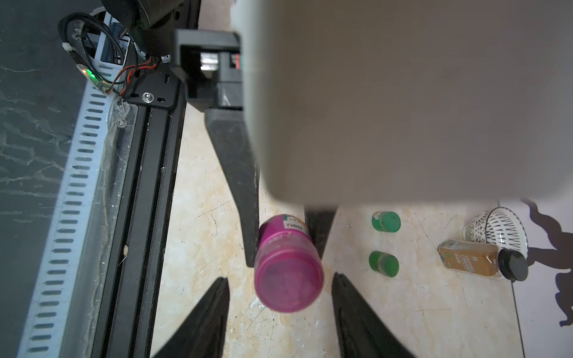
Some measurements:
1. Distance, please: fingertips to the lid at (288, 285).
0.4 cm
